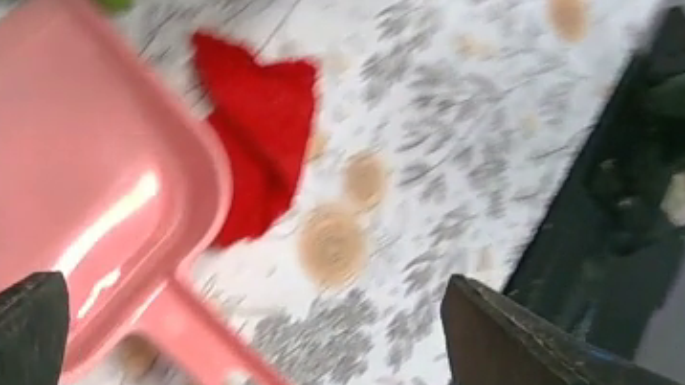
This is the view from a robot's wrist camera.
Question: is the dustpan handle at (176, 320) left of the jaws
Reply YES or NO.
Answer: YES.

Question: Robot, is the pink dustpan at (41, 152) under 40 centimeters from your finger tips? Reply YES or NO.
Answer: YES.

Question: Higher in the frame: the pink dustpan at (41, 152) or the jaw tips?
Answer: The pink dustpan at (41, 152).

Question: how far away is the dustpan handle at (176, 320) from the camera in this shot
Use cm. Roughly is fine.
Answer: 31 centimeters.

